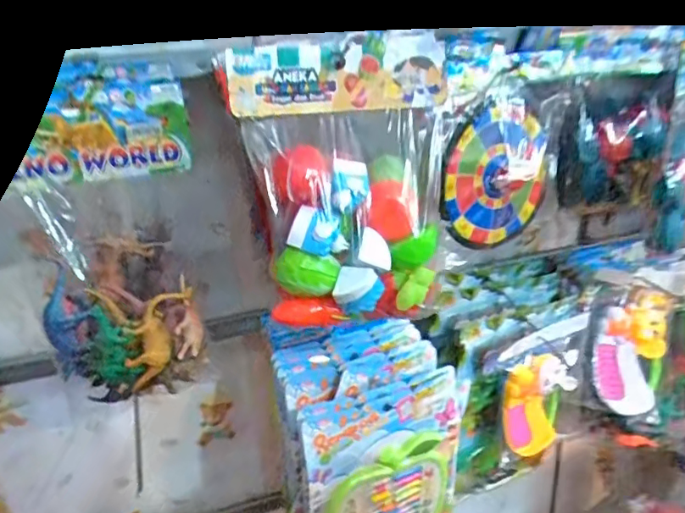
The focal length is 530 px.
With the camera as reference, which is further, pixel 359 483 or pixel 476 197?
pixel 359 483

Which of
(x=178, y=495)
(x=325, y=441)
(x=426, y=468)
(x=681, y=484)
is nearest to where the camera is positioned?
(x=325, y=441)

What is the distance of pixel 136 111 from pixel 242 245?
1.132ft

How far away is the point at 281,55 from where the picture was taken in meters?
0.489

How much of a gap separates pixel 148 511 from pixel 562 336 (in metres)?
0.763

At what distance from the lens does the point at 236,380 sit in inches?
35.15

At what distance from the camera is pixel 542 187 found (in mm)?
632

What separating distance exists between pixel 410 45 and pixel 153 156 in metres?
0.269

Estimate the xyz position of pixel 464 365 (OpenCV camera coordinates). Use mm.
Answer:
(186, 167, 814)

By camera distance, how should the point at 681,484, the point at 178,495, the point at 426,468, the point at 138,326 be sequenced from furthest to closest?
the point at 681,484 → the point at 178,495 → the point at 426,468 → the point at 138,326

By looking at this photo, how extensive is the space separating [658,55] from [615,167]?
14.9 centimetres

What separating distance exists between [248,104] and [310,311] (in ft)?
0.685

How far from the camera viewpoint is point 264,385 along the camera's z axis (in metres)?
0.906

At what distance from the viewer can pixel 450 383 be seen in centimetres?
69.6

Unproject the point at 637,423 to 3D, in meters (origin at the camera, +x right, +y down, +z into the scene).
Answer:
(0.502, 0.285, 0.904)

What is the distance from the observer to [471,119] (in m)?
0.560

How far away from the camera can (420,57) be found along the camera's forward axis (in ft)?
1.632

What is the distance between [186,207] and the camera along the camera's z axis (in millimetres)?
760

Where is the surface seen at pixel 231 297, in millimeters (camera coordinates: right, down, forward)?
(-174, 64, 829)

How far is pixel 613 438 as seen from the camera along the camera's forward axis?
97.3 cm

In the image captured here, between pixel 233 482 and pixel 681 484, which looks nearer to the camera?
pixel 233 482

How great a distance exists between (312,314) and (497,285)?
47.6 centimetres

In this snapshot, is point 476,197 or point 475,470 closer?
point 476,197
